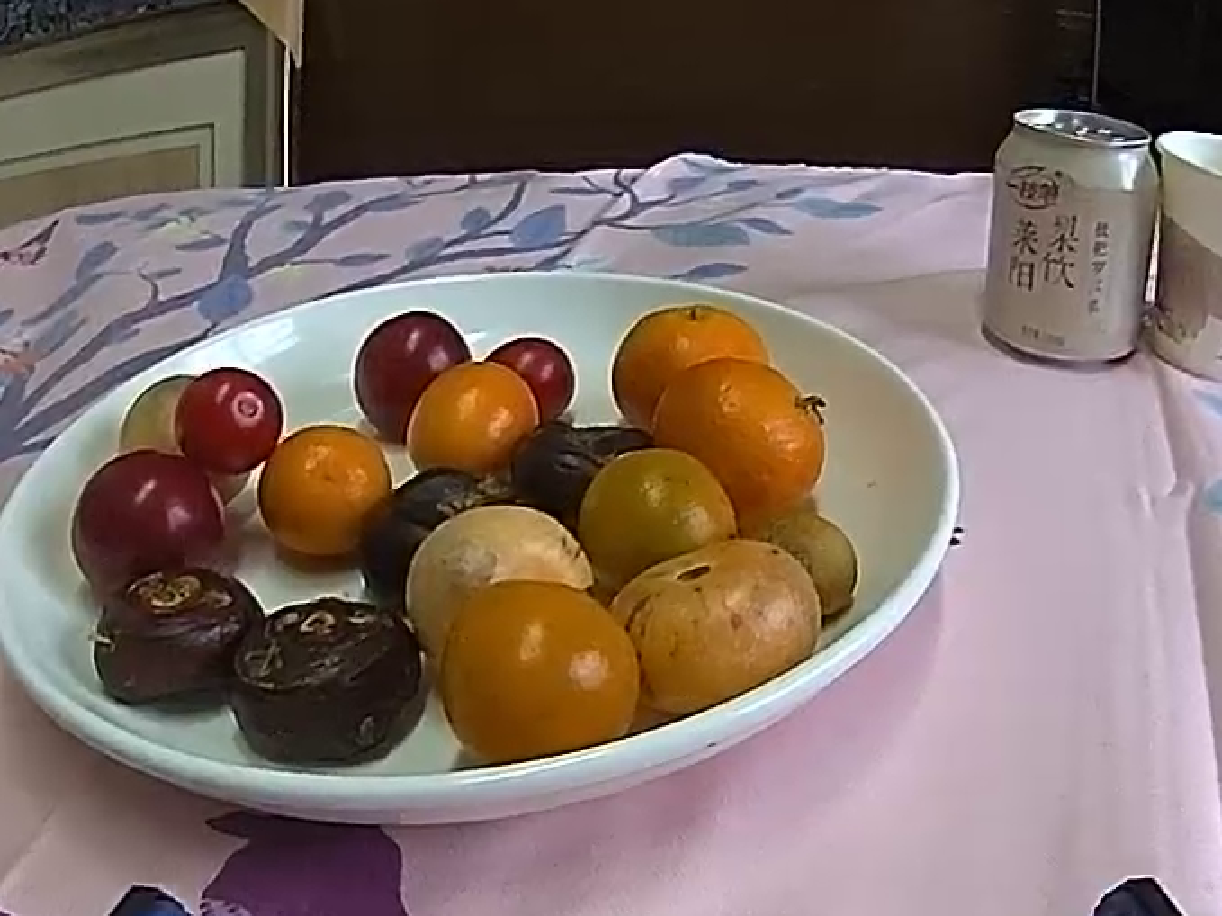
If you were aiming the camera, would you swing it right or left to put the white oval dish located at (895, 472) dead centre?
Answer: Right.
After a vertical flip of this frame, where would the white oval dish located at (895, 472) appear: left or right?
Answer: Right.
